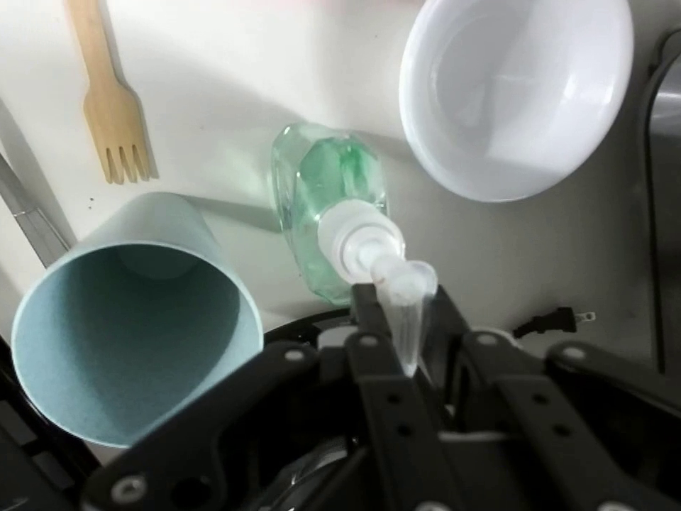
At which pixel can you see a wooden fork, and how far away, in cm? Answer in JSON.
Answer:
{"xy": [114, 121], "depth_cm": 27.1}

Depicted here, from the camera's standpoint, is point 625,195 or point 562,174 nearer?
point 562,174

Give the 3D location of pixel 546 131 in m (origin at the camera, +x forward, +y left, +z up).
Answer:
(0.333, -0.127, 0.077)

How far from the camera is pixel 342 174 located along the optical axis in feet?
0.714

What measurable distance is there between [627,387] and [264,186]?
0.769 ft

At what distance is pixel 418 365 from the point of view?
16.2 centimetres

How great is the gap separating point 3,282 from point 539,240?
13.73 inches

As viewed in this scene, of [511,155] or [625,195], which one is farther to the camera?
[625,195]

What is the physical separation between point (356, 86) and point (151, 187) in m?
0.131

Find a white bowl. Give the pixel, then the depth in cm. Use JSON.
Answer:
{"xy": [515, 92], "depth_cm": 32.7}

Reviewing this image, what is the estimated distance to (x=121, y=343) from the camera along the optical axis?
0.250 meters

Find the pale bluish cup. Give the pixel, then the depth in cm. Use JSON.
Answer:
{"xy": [135, 348], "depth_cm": 25.3}

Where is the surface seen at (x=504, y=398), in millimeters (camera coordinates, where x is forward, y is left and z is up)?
(100, -31, -27)

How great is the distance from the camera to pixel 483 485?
0.281 ft

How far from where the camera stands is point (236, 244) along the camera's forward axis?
1.047 ft

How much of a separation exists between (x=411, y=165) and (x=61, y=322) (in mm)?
218

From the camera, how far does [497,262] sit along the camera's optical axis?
1.238 ft

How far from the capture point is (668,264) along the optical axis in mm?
326

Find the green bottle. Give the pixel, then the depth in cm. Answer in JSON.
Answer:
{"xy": [338, 177], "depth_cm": 21.8}

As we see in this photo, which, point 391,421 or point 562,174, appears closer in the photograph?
point 391,421

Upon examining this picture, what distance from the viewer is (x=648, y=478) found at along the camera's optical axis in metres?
0.107
